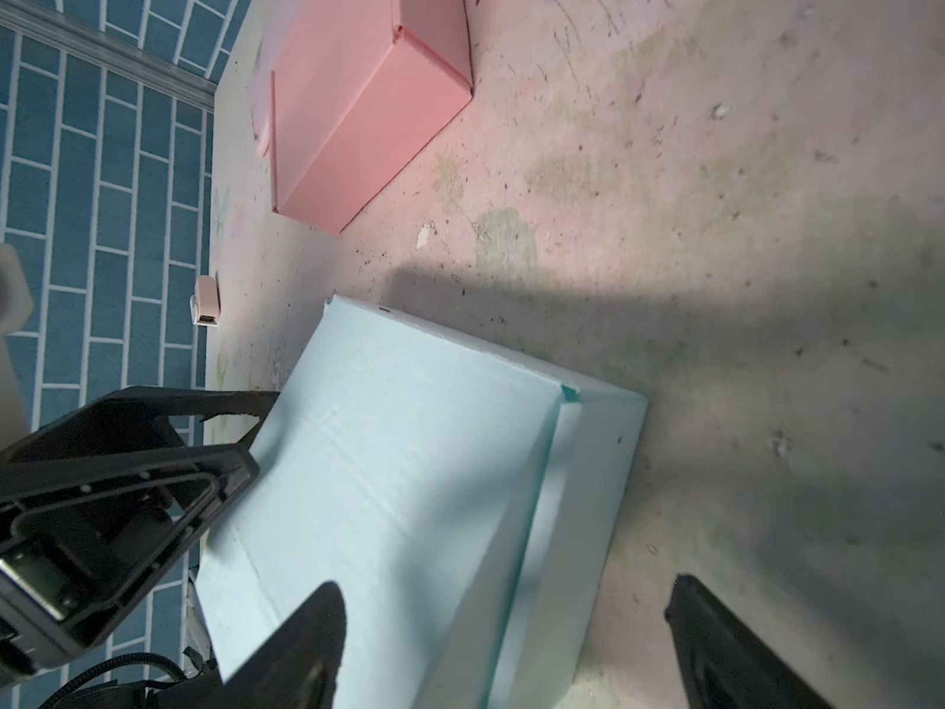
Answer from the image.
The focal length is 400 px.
Align with the light-blue paper box at x=405, y=468: left or right?
=> Left.
How much reach is still needed along the approach axis to get level with the light-blue paper box at x=405, y=468?
=> 3.3 centimeters.
What is the up/down distance the TCP must travel in the tool frame to align with the light-blue paper box at x=405, y=468?
=> Up: 0.9 centimeters.
